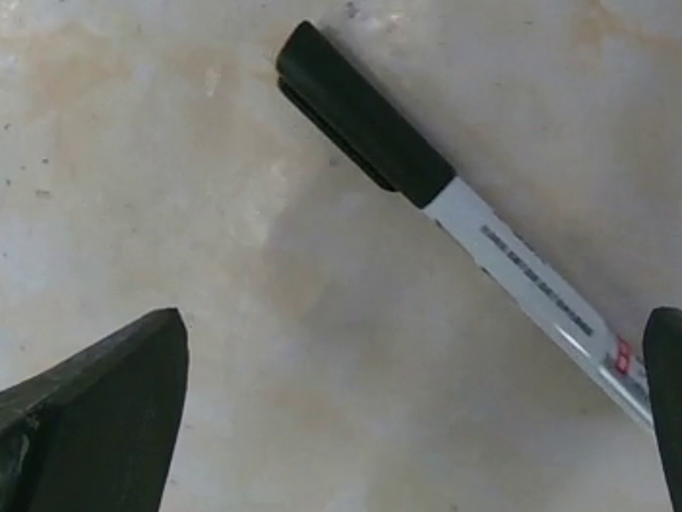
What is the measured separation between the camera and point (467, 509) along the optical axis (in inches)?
7.46

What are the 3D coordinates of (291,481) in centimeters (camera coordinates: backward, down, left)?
(-19.6, 5.1, 1.1)

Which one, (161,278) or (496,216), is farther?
(161,278)

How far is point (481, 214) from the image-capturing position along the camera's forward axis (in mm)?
163

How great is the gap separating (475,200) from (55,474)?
9.3cm

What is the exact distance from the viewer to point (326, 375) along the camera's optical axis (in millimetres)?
188

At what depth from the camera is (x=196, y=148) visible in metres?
0.18

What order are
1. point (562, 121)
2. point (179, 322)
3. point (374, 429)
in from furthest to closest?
point (374, 429), point (562, 121), point (179, 322)

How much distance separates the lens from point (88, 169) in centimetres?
18.6

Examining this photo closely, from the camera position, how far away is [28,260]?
7.66 inches

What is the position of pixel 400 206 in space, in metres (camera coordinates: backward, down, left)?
(-0.174, -0.010, -0.013)

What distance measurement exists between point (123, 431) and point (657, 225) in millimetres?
108

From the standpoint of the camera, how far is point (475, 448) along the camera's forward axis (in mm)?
185

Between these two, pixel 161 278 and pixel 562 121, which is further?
pixel 161 278

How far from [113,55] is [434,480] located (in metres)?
0.12

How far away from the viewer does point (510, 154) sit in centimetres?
16.7

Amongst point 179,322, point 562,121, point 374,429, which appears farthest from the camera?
point 374,429

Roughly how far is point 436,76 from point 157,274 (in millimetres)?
75

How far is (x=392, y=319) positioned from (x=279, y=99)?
52 millimetres

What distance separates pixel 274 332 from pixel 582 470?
74mm

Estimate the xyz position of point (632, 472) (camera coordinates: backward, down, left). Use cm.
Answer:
(-18.0, 4.7, -6.4)

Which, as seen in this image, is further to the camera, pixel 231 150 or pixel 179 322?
pixel 231 150

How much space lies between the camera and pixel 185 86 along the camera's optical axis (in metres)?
0.18
